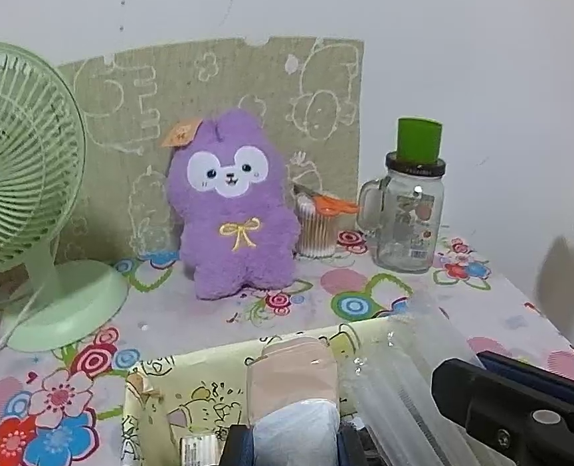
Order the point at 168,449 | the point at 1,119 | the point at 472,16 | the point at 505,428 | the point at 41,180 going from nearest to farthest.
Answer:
1. the point at 505,428
2. the point at 168,449
3. the point at 1,119
4. the point at 41,180
5. the point at 472,16

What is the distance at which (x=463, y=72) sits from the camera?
54.7cm

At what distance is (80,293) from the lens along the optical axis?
436 millimetres

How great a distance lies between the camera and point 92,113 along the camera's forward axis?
468mm

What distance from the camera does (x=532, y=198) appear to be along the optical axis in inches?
26.18

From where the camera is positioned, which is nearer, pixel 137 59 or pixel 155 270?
pixel 137 59

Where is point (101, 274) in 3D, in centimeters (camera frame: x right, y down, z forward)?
(-23.0, 4.3, 47.3)

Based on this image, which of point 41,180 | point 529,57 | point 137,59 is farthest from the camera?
point 529,57

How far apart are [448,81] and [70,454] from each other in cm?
64.5

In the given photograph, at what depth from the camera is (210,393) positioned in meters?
0.231

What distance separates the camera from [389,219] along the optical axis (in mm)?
479

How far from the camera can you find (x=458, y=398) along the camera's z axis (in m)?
0.106

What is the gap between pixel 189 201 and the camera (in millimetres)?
448

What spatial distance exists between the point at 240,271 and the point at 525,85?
1.808 ft

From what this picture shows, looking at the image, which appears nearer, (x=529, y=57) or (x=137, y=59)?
(x=137, y=59)

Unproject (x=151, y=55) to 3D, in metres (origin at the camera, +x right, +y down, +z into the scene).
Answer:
(-0.164, -0.230, 0.459)

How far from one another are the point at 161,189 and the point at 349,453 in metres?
0.489

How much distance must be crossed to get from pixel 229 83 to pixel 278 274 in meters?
0.252

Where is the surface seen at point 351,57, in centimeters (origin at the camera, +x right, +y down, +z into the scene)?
(8.4, -24.1, 51.2)

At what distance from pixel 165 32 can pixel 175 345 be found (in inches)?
14.71

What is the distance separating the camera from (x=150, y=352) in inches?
14.57

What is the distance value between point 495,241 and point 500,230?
2.3 cm

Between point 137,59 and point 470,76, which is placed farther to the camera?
point 470,76
